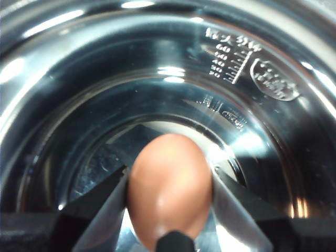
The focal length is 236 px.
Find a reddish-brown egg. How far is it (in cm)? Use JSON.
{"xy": [169, 185], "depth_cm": 10.0}
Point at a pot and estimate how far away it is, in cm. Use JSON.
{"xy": [157, 52], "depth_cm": 12.9}
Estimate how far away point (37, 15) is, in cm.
9.7
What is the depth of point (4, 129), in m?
0.11
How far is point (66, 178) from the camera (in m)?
0.16
